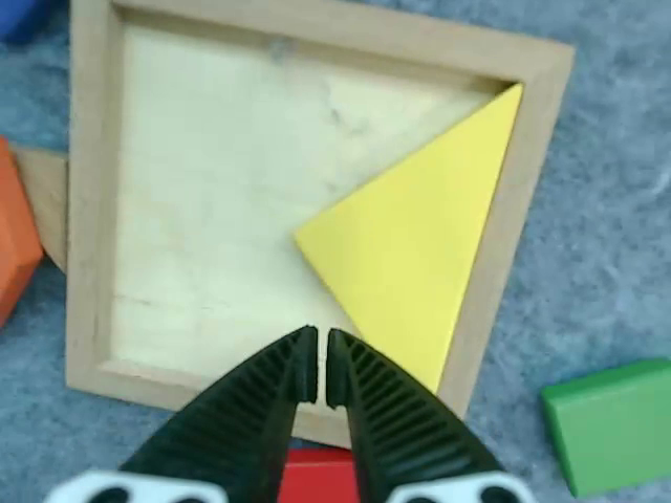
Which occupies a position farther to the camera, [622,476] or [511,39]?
[622,476]

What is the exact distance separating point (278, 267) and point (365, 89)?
0.176 feet

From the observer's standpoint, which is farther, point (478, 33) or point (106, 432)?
point (106, 432)

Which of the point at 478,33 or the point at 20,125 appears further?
the point at 20,125

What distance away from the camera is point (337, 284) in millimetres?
127

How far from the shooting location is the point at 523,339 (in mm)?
136

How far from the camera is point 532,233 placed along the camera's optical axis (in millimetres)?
128

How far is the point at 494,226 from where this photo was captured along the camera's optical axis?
4.74 inches

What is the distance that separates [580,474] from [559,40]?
11.6cm

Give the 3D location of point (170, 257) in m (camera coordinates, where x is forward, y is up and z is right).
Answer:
(0.137, -0.002, -0.052)

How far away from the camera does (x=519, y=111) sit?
0.371ft

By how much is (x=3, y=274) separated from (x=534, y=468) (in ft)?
0.534

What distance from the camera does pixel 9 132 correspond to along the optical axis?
5.27 inches

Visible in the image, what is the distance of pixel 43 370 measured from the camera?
15.3cm

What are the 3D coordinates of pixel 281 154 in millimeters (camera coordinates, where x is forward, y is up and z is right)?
(126, 26, -18)

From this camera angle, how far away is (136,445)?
157 mm

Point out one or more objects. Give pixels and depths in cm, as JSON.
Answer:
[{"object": "square wooden tray", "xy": [92, 209], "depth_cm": 12.9}, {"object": "yellow triangle", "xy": [419, 245], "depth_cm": 12.3}, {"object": "green square", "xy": [608, 423], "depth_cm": 12.8}]

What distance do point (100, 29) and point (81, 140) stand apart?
0.093 ft
